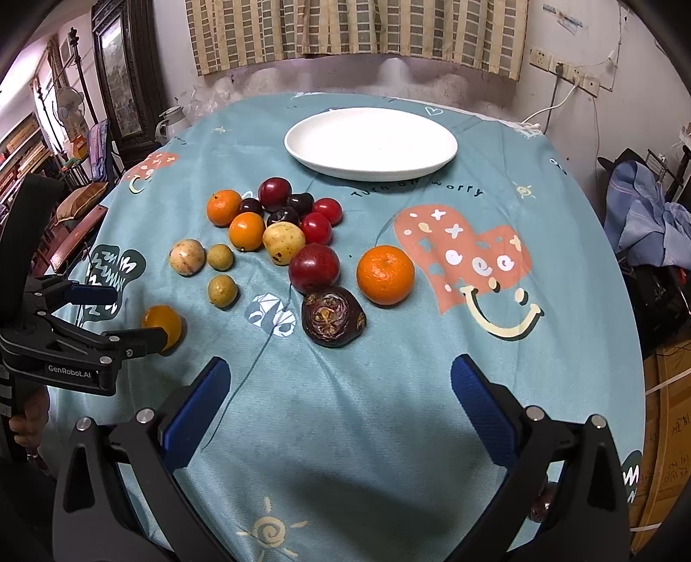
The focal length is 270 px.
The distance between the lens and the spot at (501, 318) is 193 mm.
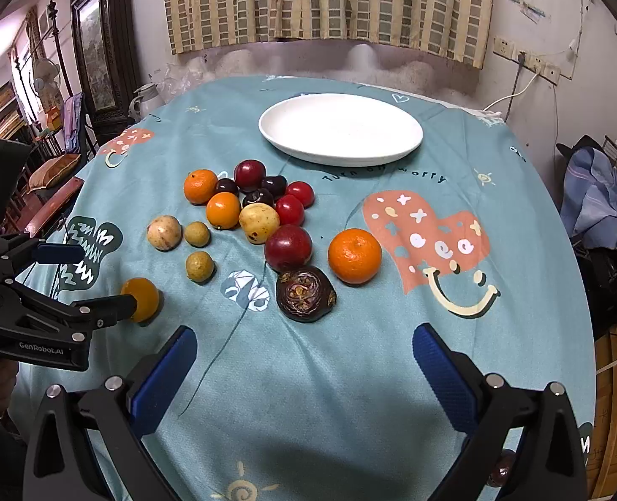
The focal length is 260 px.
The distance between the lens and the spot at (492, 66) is 654 mm.
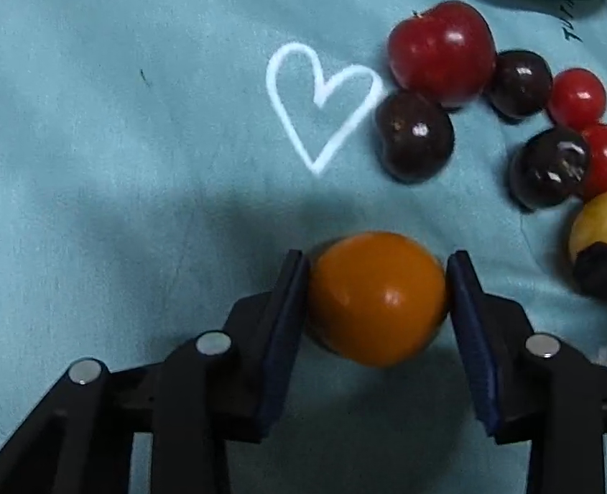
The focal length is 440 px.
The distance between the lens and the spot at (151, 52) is 145 mm.
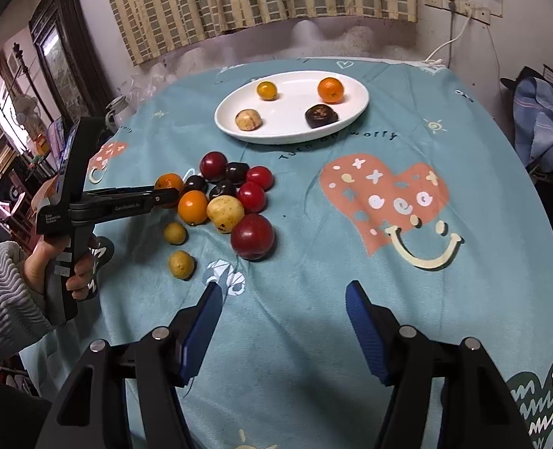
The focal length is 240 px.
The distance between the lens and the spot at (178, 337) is 74 mm.
